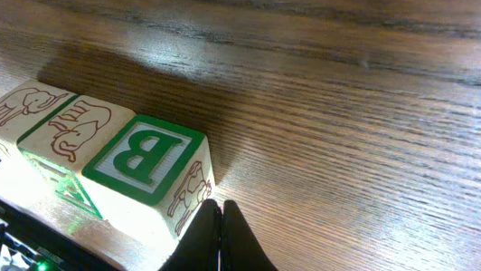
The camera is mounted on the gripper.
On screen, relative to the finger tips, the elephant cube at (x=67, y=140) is higher.
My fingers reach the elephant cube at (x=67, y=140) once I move 0.050 m left, 0.020 m up and 0.012 m forward.
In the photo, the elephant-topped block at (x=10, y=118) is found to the left of the gripper.
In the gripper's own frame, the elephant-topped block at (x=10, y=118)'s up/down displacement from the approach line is 0.022 m up.
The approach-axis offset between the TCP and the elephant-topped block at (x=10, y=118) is 0.025 m.
